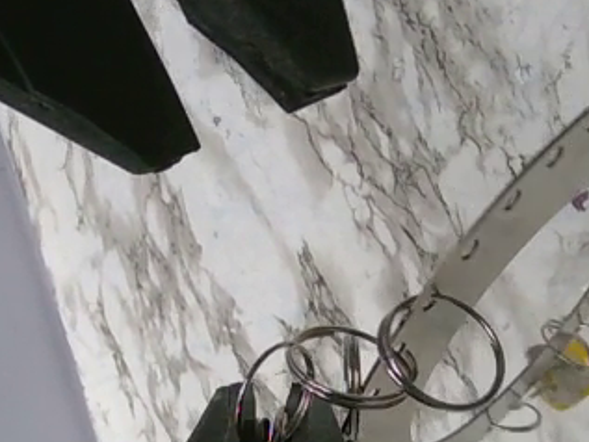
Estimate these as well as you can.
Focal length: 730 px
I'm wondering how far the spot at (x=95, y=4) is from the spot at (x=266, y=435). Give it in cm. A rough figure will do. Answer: 8
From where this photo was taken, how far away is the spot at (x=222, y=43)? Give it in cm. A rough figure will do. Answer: 11
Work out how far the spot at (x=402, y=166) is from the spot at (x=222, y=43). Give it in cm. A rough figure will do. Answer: 28
